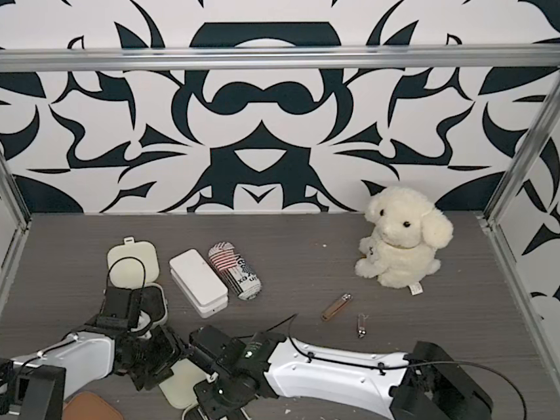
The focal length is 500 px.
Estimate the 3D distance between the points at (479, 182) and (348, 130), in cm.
37.1
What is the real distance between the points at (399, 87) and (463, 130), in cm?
19.4
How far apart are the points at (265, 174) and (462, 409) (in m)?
0.767
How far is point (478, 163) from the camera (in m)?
1.161
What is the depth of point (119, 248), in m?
1.118
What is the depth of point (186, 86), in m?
1.015
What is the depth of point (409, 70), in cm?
99.5
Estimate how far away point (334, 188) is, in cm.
121.4
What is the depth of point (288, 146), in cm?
112.8
